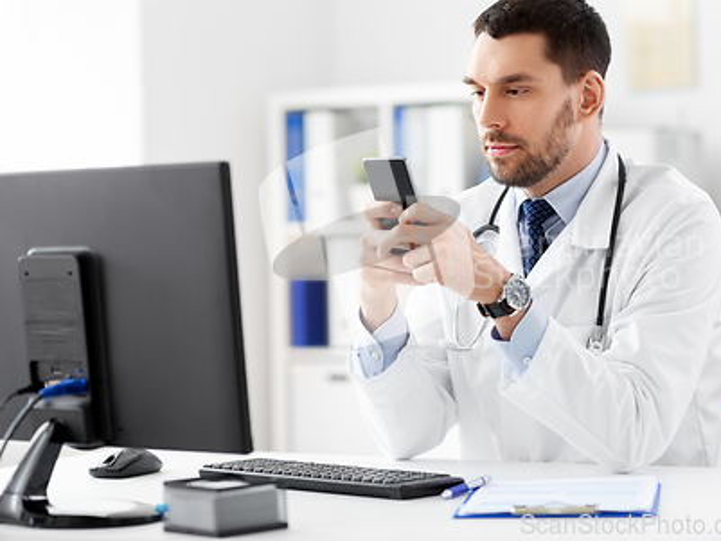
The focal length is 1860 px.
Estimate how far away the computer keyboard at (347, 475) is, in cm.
247.0
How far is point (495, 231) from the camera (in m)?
2.808
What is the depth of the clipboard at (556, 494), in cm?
233.8
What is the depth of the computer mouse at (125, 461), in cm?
263.1
